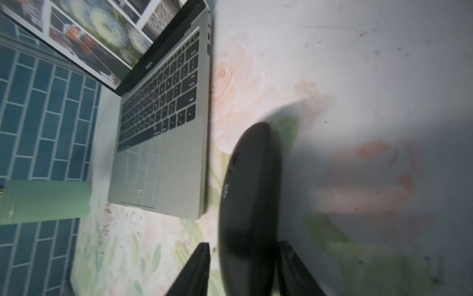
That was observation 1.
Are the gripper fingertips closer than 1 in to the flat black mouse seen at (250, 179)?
no
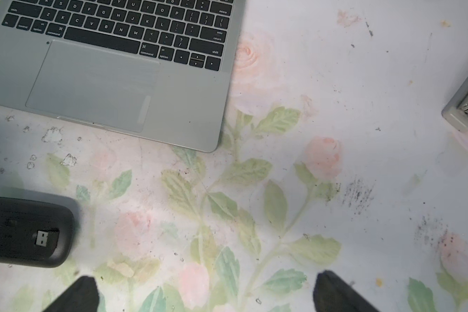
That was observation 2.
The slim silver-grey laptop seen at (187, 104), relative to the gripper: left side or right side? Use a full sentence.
The side of the gripper that the slim silver-grey laptop seen at (187, 104) is on is the left.
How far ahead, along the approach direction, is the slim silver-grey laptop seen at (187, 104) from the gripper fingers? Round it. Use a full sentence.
To be level with the slim silver-grey laptop seen at (187, 104), the gripper must still advance 8 in.
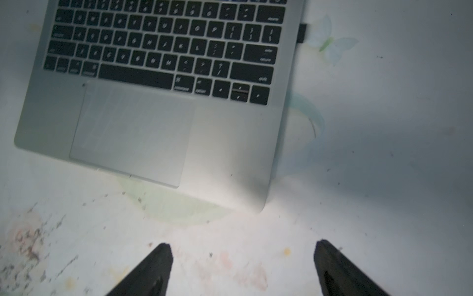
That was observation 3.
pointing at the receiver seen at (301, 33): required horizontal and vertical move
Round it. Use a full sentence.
The in-plane displacement between the gripper axis and the receiver seen at (301, 33) amounts to 2 in to the right and 4 in up.
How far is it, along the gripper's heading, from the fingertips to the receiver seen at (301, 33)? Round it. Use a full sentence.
In the gripper's forward direction, the gap from the tips to the receiver seen at (301, 33) measures 5 in.
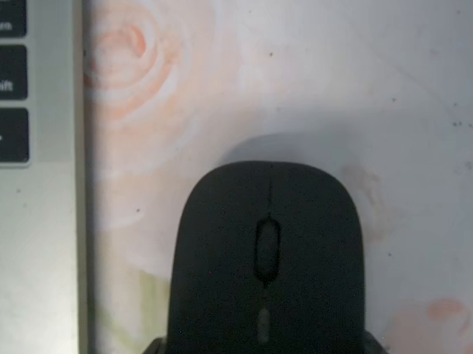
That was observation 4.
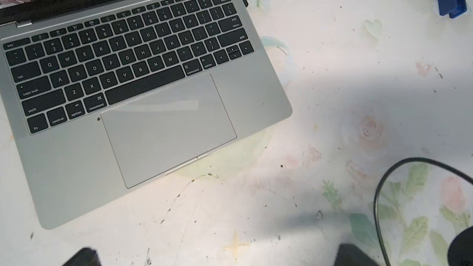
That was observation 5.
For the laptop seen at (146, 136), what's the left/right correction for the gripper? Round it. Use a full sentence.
Measured left/right from the fingertips, the laptop seen at (146, 136) sits 3 in to the left.
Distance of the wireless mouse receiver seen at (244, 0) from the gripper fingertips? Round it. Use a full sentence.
The separation between the fingertips and the wireless mouse receiver seen at (244, 0) measures 13 in.
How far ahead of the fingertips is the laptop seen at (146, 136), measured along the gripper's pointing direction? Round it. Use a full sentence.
The forward offset of the laptop seen at (146, 136) from the gripper's fingertips along the gripper's pointing direction is 7 in.
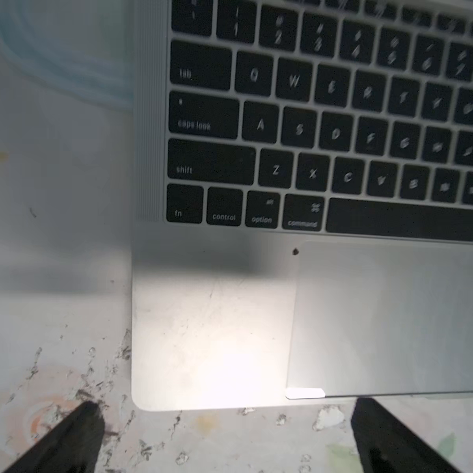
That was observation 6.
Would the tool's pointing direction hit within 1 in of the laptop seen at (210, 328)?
yes
